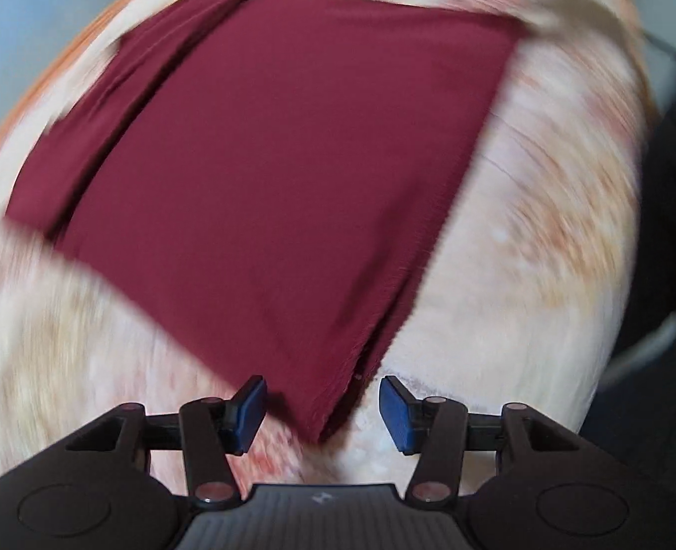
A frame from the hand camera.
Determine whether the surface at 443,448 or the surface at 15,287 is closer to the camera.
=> The surface at 443,448
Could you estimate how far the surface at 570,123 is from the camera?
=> 213 millimeters
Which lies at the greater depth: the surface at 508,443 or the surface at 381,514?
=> The surface at 508,443
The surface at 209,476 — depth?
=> 61 millimeters
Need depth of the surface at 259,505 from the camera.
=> 54 millimeters
